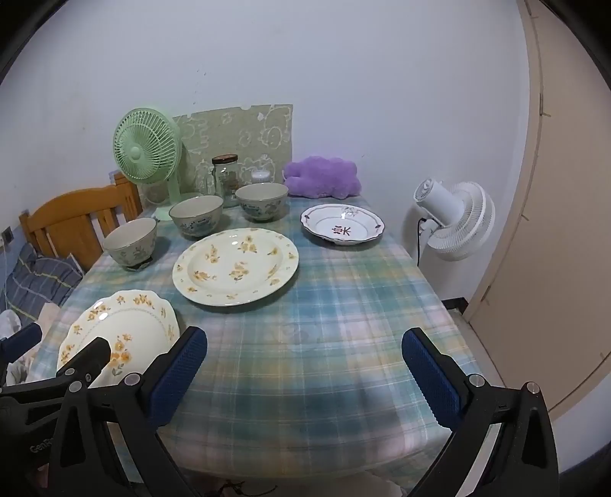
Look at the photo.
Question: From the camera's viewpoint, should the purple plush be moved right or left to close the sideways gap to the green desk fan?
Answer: Left

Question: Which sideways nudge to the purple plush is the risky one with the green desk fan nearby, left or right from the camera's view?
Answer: Left

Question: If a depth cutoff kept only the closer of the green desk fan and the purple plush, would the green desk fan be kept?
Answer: Yes

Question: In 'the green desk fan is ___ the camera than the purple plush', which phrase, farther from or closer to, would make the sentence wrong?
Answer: Farther from

